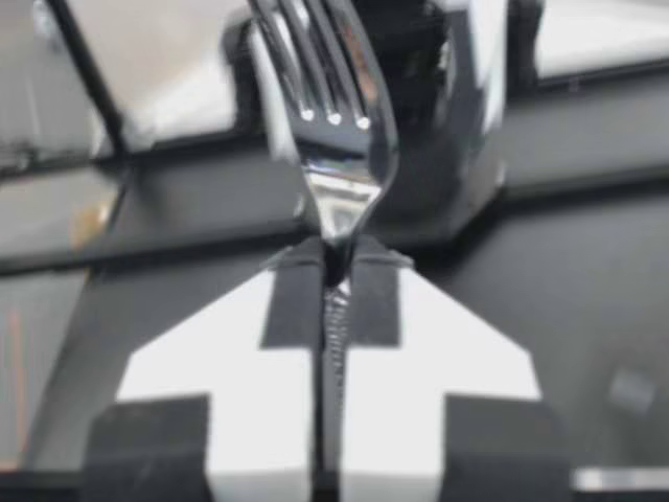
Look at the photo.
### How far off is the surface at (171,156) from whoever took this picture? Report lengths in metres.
0.79 m.

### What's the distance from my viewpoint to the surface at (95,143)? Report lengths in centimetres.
82 cm.

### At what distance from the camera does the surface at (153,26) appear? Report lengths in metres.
0.75 m.

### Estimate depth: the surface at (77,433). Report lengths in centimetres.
54 cm.

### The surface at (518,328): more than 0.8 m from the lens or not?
No.

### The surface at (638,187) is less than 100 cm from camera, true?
Yes.

